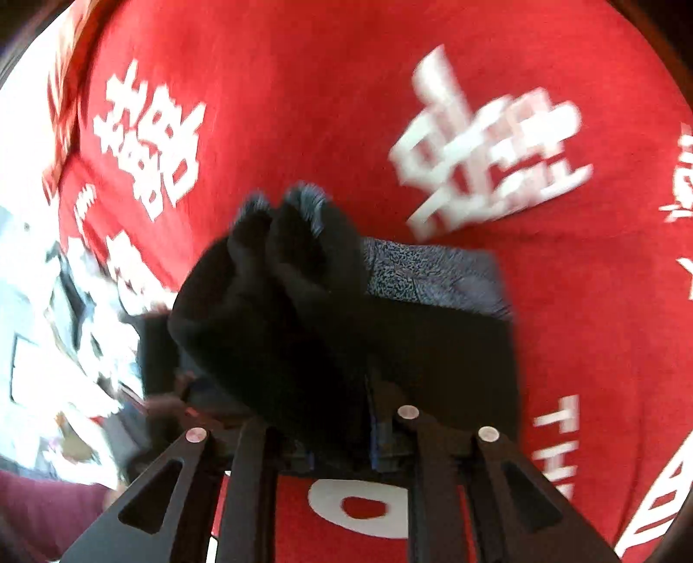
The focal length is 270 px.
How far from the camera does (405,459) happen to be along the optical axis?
0.065 metres

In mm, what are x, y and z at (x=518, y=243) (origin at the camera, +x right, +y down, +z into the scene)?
(163, -48, 207)

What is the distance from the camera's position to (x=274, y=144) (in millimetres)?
207

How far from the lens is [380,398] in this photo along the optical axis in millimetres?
85

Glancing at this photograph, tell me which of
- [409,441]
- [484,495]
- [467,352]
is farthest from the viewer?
[467,352]

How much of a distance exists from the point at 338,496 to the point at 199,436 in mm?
199

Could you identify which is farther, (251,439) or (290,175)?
(290,175)

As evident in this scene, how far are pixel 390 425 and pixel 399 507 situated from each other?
179 mm

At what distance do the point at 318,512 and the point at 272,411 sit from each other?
0.214 meters

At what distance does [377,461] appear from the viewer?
0.065 meters

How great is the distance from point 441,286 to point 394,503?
189 millimetres

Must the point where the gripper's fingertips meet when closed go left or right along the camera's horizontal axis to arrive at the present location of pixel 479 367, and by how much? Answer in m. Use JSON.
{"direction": "right", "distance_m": 0.095}

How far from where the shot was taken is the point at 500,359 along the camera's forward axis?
0.171 metres

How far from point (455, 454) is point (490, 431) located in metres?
0.014

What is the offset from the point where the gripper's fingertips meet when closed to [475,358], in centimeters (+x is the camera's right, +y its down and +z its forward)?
(9.3, 0.9, 4.1)

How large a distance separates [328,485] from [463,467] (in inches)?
7.80

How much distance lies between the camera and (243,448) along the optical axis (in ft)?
0.199

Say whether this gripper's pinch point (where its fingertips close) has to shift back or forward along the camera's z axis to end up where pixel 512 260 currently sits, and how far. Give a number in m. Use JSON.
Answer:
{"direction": "forward", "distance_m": 0.081}

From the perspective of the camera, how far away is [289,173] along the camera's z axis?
0.738 feet

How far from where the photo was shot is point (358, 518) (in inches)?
7.10

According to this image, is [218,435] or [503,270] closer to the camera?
[218,435]

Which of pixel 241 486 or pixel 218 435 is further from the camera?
pixel 218 435

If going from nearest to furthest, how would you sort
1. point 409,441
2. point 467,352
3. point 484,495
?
point 484,495 < point 409,441 < point 467,352

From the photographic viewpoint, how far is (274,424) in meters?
0.073

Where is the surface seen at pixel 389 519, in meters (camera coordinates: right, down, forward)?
(0.039, 0.197, 0.170)

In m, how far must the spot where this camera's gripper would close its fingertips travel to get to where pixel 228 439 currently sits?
0.071

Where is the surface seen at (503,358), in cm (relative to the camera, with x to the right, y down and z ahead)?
(12.0, 4.8, 17.1)
